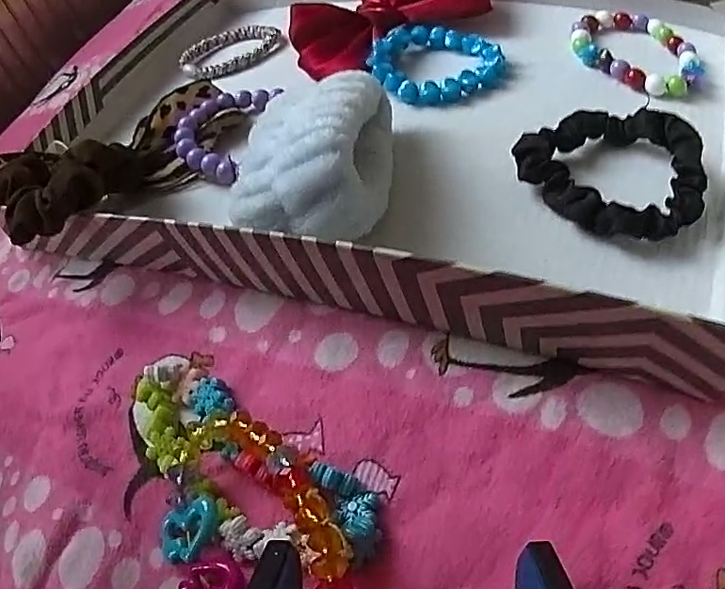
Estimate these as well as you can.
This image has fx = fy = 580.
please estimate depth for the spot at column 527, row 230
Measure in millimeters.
Approx. 190 mm
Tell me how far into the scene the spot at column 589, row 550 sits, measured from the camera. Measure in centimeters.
Approx. 12 cm
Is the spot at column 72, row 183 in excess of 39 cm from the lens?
No
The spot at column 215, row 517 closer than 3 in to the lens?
No
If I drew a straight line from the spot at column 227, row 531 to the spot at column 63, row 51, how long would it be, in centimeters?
Approx. 64 cm
